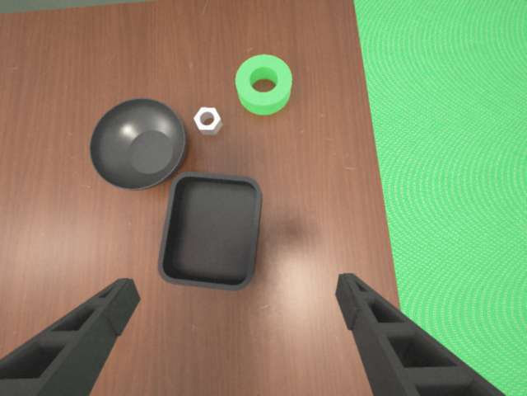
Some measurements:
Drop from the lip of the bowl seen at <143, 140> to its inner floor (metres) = 0.026 m
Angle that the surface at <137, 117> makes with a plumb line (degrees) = 51°
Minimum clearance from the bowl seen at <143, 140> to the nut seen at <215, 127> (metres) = 0.015 m
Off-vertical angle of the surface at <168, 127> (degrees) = 59°
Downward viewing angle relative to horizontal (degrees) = 81°
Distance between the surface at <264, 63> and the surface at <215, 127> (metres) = 0.090 m
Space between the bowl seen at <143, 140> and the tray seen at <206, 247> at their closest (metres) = 0.005 m
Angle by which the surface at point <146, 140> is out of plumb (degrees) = 90°
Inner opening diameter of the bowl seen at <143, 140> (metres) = 0.097 m
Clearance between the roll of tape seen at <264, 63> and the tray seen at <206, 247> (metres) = 0.082 m
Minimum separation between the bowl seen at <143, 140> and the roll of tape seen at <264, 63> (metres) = 0.070 m
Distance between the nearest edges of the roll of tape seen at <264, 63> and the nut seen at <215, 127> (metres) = 0.031 m
